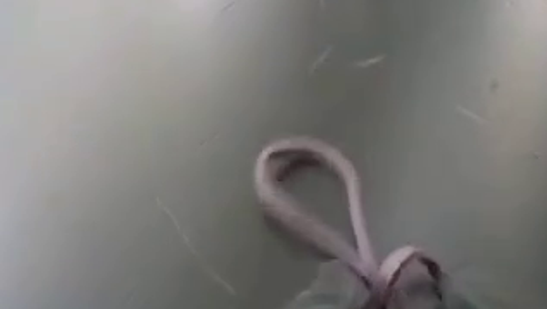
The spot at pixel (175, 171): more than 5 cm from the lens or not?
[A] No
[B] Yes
[B]
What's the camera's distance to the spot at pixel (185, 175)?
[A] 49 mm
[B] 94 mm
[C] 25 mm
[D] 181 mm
[B]
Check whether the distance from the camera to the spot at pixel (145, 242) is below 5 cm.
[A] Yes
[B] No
[B]
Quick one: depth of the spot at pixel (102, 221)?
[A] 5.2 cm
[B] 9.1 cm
[B]
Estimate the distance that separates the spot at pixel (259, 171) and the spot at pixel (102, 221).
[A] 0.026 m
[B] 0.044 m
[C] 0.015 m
[A]
